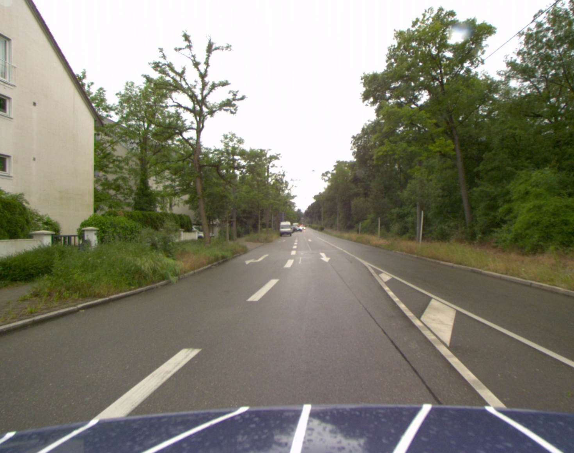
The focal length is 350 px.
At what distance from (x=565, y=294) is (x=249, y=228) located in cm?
5045

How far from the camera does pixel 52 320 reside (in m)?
6.56

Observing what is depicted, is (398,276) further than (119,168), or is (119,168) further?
(119,168)

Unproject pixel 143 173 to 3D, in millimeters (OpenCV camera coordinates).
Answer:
(-11070, -4160, 28575)

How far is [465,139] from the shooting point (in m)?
34.2

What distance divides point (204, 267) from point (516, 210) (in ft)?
58.8

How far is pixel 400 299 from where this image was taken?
779 cm

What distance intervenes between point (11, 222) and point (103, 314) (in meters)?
6.22

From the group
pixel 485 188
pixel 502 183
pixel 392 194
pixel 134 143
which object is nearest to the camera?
pixel 485 188

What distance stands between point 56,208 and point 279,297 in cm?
1631

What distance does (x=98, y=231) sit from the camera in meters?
15.3

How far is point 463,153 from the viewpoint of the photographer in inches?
1324

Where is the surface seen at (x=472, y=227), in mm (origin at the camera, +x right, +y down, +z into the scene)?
(14701, 108, 27095)

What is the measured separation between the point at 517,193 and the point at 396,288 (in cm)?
1508

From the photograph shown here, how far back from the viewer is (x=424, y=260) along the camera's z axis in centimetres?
1643

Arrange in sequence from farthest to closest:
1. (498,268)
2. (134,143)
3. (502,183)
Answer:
(134,143) → (502,183) → (498,268)

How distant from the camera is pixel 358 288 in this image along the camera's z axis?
9243 mm

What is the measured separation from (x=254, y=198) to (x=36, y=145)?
2395cm

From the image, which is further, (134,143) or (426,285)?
(134,143)

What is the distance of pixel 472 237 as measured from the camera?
86.2 feet

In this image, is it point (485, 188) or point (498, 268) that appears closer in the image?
point (498, 268)

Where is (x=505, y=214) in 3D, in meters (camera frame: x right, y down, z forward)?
(13.33, -0.71, 20.72)

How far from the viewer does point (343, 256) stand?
18.6m
